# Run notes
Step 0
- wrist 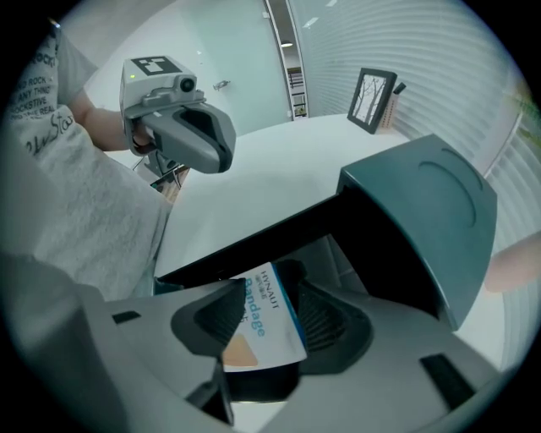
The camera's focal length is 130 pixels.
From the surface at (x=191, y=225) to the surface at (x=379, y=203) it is 25.8 centimetres.
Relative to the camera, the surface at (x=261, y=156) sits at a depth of 26.4 centimetres.
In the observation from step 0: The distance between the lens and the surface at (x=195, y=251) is 17.6 centimetres.
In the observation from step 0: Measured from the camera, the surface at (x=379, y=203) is 7.5 centimetres away.
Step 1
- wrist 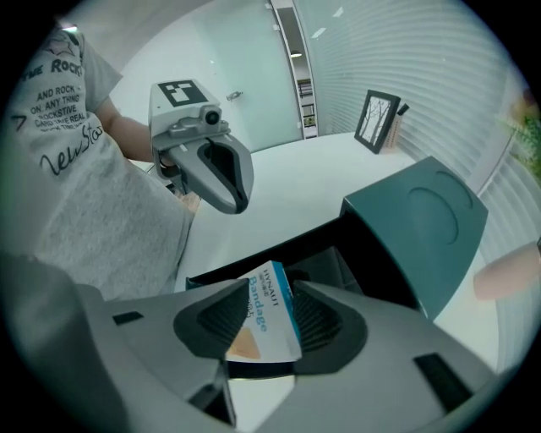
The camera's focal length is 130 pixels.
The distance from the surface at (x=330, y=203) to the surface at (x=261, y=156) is 28.1 centimetres.
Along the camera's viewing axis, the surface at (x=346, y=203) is 13.0 centimetres out.
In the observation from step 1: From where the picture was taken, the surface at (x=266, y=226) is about 22.7 centimetres away.
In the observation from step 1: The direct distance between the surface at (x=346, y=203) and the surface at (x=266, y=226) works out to 13.9 centimetres.
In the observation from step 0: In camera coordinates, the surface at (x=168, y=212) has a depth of 23.5 centimetres.
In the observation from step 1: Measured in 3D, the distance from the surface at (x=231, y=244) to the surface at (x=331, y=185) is 22.6 centimetres.
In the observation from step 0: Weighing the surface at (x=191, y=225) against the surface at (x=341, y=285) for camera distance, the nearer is the surface at (x=341, y=285).
